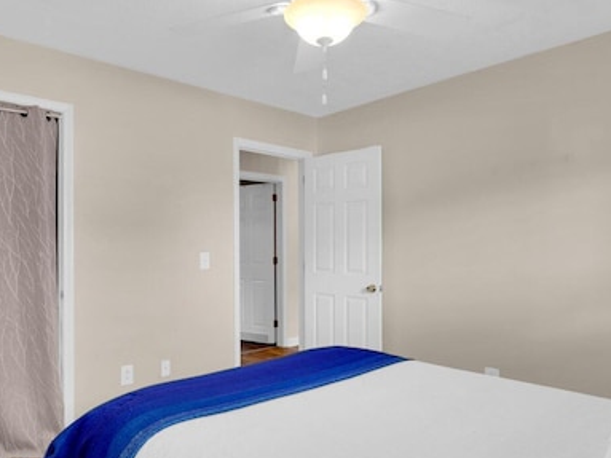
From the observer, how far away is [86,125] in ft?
10.1

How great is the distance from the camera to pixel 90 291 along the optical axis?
3.03m

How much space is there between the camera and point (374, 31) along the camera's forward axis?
2.90m

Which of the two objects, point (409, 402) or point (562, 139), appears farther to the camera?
point (562, 139)

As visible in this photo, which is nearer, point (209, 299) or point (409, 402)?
point (409, 402)

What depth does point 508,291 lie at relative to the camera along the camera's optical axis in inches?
135

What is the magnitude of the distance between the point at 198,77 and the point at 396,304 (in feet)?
7.49

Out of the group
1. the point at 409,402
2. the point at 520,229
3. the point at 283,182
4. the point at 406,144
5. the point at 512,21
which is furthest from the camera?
the point at 283,182

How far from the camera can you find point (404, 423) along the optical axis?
1542 millimetres

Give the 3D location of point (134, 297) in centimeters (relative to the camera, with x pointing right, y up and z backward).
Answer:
(-118, -47, -326)

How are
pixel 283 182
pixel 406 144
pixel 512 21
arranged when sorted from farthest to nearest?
pixel 283 182
pixel 406 144
pixel 512 21

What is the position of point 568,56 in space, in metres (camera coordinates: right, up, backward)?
(1.58, 1.04, -3.21)

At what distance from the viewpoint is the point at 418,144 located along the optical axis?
12.8ft

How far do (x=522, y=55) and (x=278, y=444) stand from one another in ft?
9.90

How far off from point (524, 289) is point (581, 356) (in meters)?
0.50

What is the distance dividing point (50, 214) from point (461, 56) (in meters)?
2.79

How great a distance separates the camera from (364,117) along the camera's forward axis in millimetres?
4253

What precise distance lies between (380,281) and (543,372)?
1275mm

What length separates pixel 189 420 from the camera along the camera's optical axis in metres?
1.47

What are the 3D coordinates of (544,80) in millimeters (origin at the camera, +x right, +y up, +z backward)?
(1485, 926, -3306)

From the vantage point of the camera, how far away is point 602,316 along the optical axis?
3038mm

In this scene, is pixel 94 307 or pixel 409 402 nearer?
pixel 409 402

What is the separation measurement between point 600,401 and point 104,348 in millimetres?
2669
